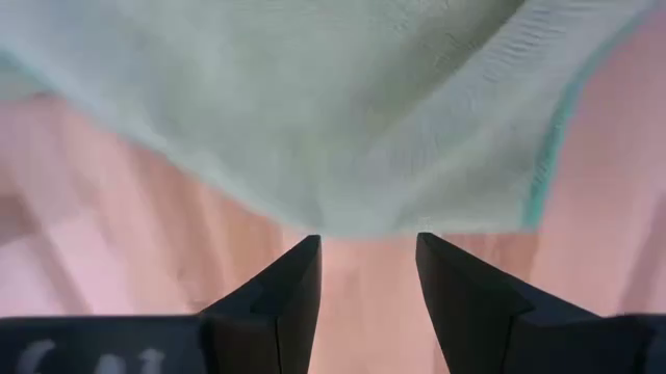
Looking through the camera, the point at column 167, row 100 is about 164 mm away.
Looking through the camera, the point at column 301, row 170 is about 166 mm away.
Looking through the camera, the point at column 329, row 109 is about 149 mm away.
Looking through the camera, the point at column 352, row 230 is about 177 mm away.
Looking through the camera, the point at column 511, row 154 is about 142 mm away.
